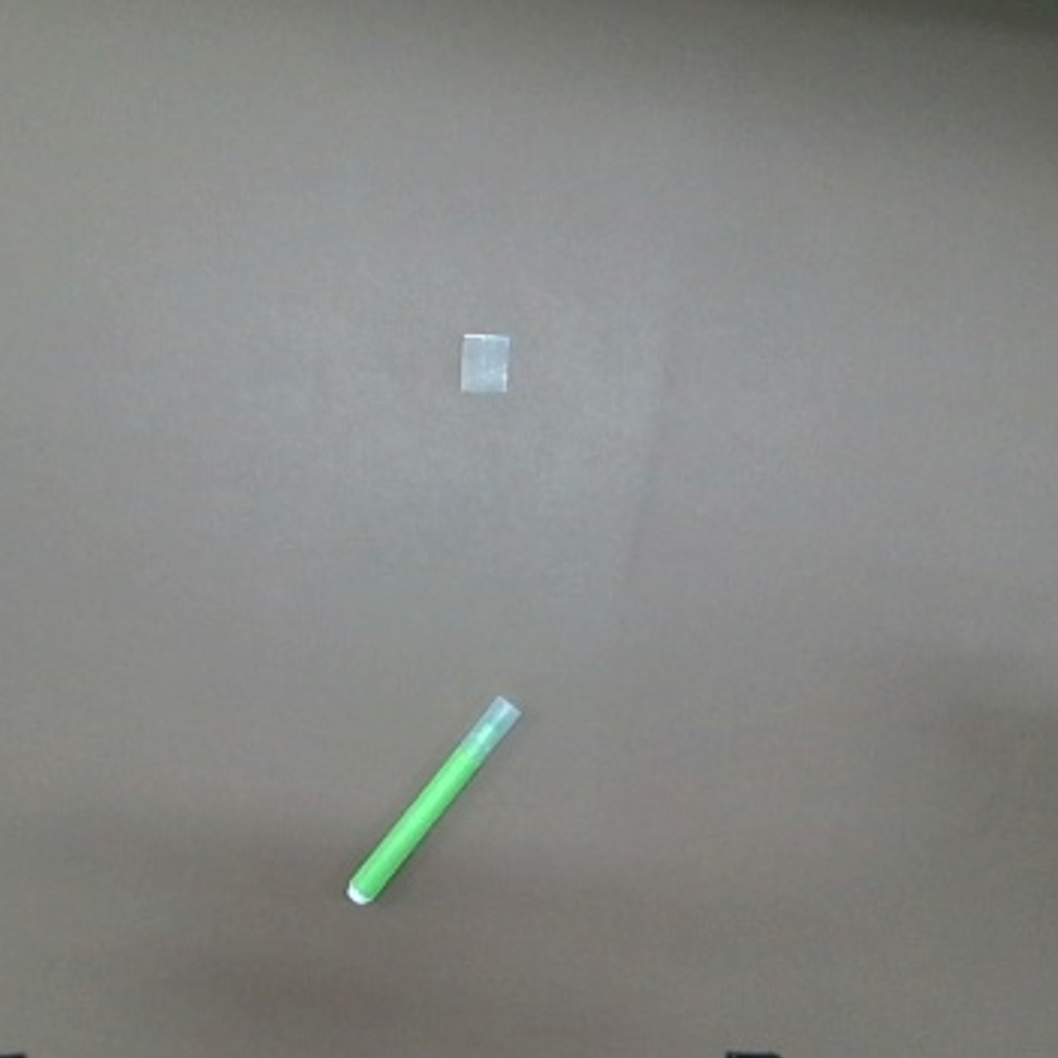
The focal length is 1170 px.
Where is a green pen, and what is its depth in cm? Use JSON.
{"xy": [498, 715], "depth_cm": 61.1}
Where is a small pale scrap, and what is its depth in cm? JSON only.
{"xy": [486, 351], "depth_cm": 60.2}
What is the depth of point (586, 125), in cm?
59.5
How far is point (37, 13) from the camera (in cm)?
59.0
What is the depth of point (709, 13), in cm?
59.2
